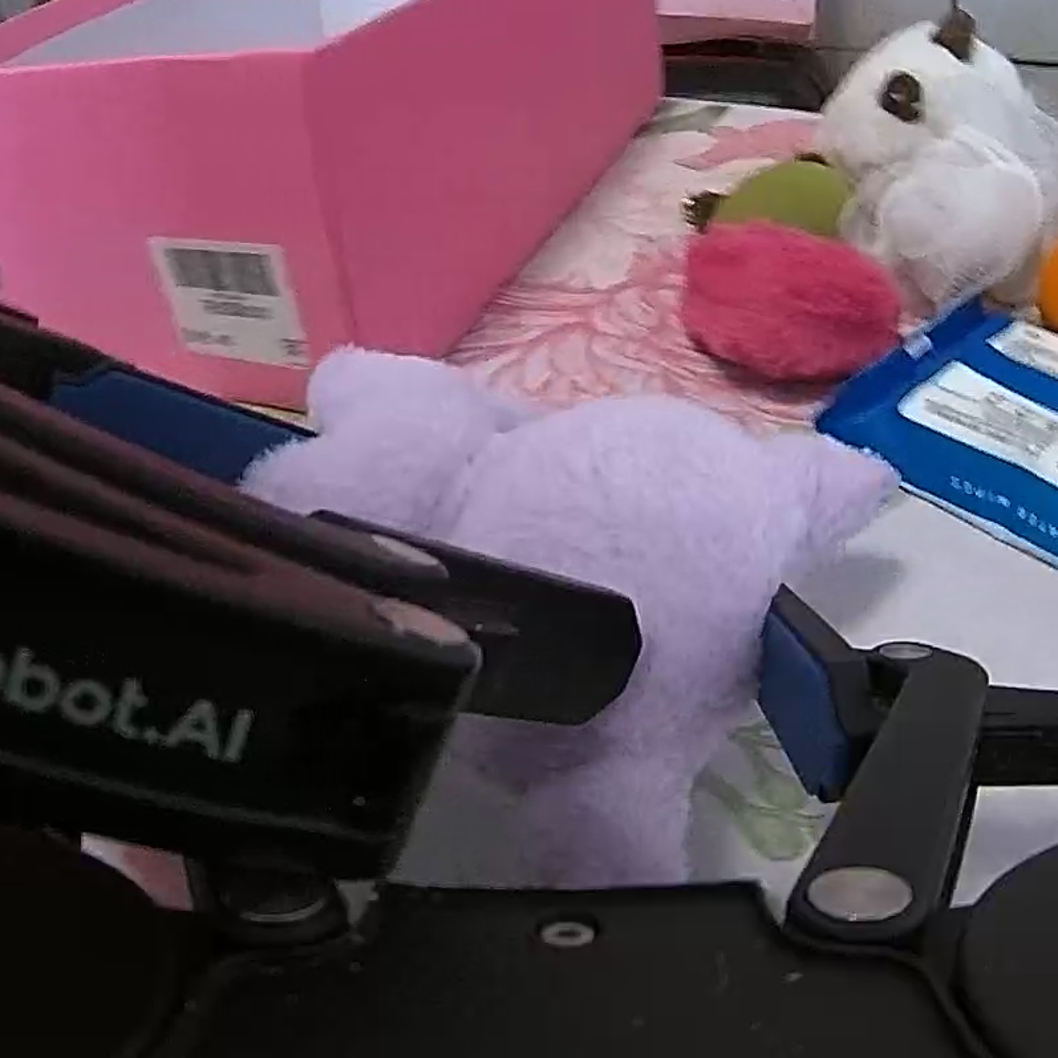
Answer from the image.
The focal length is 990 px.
If you faced the camera, which of your ears, right or left, would be nearer to the pink box near (x=294, y=137)?
right

Which side of the frame, right or left, is free of the red fluffy ball?
left

